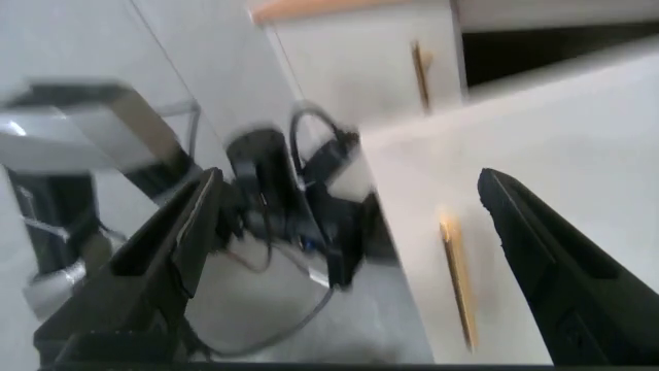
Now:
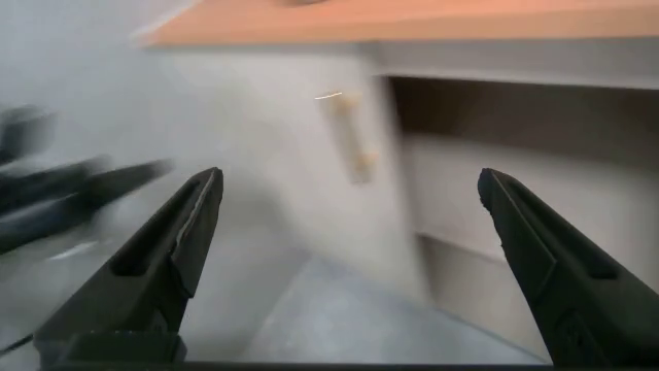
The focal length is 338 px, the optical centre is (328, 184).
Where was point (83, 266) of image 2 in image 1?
hidden
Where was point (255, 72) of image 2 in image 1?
[344, 29]
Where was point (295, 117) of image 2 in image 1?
[374, 73]
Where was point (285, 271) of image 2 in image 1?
hidden
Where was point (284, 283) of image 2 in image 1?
hidden
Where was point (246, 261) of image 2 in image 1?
hidden
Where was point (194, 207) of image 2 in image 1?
on the gripper
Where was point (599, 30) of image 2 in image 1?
out of view
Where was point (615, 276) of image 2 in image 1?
on the gripper
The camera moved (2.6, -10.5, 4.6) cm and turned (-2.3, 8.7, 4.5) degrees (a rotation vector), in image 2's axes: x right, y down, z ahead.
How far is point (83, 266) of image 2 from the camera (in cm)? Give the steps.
Match in image 1: hidden, so can't triangulate
Depth ≈ 61.1 cm
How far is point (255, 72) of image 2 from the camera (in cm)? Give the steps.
Match in image 1: (344, 29)
Lens distortion: small
With the camera's turn undone = (344, 29) rotated by (2.3, -8.7, -4.5) degrees = (279, 12)
Shift in y = 12 - 72 = -60 px
Pixels from centre = 12 - 184 = -172 px
Depth = (focal length · move down - pixels from centre · move ahead) / shift = (338 · (-10.5) - (-172) · 4.6) / (-60) = (-3549 - (-791.2)) / (-60) = -2757.8 / (-60) = 46.0 cm
